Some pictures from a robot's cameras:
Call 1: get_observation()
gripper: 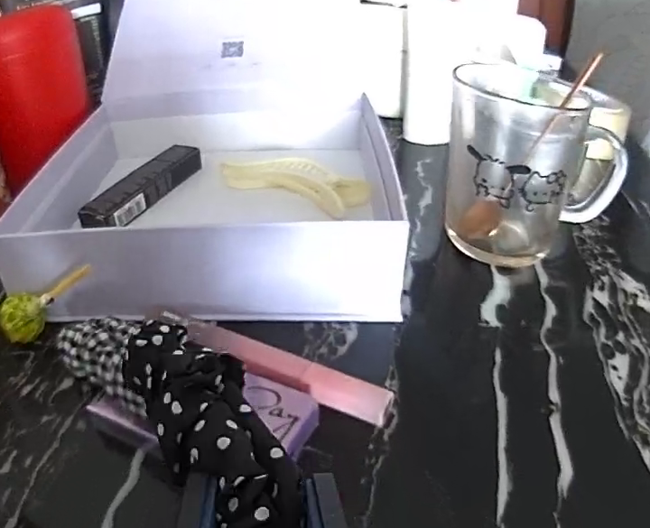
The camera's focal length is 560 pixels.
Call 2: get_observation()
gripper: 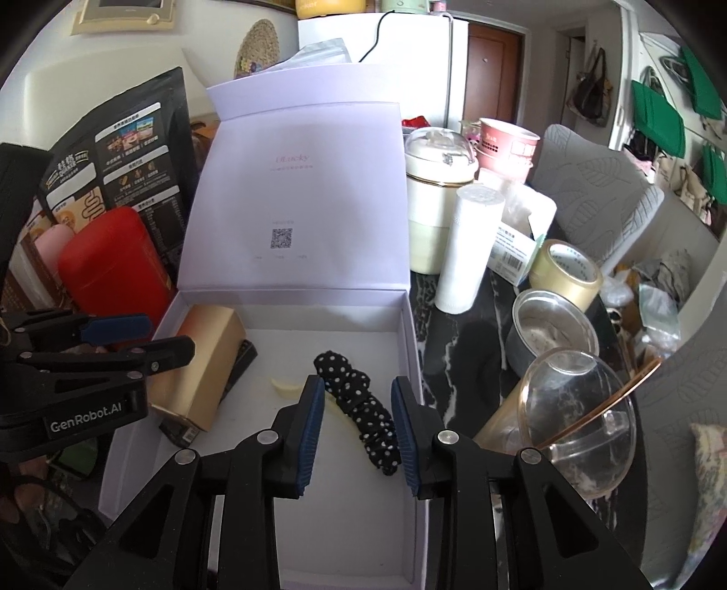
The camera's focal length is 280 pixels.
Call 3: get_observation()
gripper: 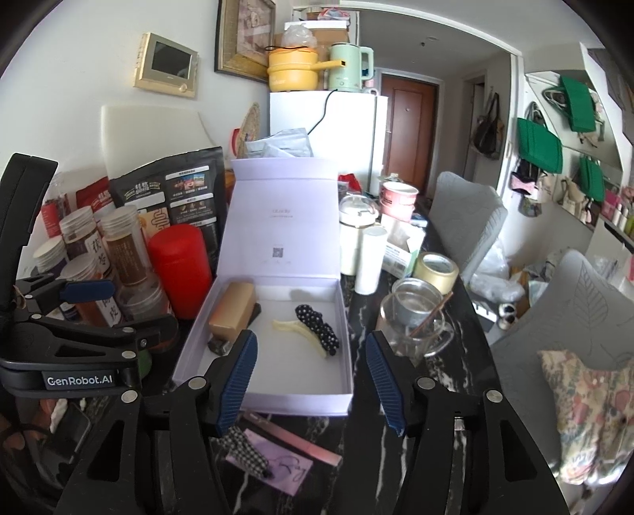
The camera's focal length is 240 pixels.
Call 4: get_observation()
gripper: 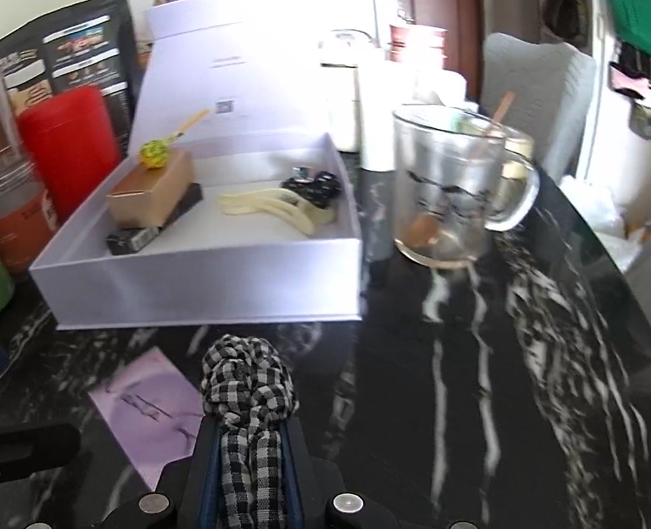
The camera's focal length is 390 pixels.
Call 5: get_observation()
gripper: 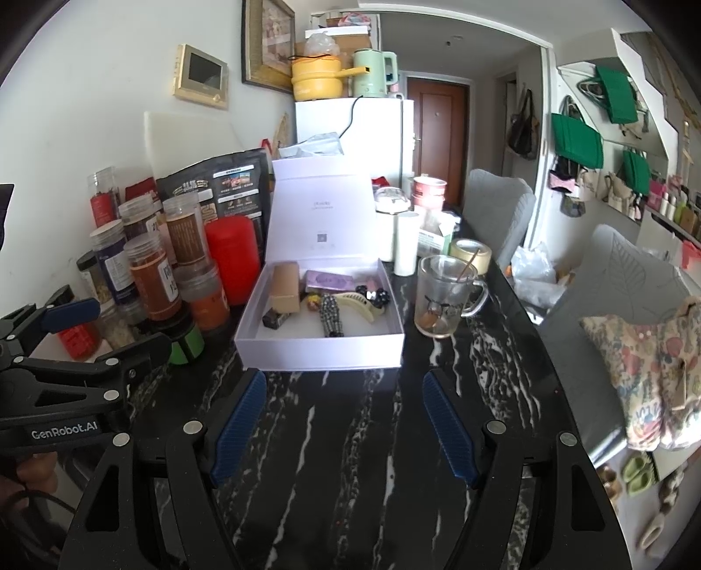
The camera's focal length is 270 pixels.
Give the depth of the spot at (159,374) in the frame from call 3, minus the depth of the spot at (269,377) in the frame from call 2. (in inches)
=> 2.6 in
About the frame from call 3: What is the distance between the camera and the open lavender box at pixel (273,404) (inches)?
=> 10.3 in
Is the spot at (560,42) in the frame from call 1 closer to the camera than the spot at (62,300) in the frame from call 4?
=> No
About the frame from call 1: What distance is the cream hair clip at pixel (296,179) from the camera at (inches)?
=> 15.5 in
